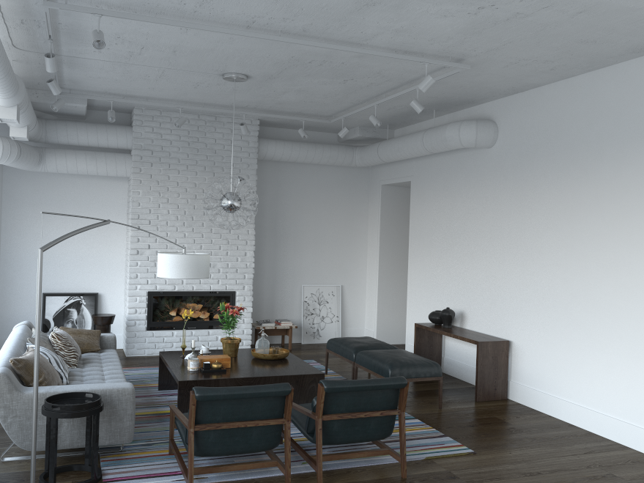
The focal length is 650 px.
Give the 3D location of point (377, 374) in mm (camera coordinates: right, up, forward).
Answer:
(546, -1298, 6369)

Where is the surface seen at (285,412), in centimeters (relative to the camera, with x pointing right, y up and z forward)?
(-24, -112, 428)

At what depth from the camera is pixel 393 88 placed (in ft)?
22.3

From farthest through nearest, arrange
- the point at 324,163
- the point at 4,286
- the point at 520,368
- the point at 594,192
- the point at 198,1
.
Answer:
the point at 324,163 → the point at 4,286 → the point at 520,368 → the point at 594,192 → the point at 198,1

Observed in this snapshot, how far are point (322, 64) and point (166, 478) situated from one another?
12.2 feet

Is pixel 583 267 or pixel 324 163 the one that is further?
pixel 324 163

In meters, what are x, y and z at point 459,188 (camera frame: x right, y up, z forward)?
(1.67, 0.64, 7.81)

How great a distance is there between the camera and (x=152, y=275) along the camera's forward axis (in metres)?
8.53

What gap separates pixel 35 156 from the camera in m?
7.95

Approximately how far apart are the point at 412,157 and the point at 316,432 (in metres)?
4.79

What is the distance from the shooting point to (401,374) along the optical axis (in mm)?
6175

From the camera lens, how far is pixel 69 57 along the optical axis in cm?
606

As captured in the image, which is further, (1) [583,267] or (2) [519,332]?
(2) [519,332]

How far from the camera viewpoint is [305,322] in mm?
9844

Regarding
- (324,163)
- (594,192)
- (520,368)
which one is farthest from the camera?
(324,163)

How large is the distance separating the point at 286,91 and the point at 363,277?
12.9 feet

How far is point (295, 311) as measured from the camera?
986 cm

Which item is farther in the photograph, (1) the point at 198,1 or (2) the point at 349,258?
(2) the point at 349,258

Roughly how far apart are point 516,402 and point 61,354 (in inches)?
175

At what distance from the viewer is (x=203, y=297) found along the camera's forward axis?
879cm

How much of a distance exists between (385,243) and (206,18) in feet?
18.7

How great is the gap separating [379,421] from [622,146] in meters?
3.12

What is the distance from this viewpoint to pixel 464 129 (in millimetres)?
7135
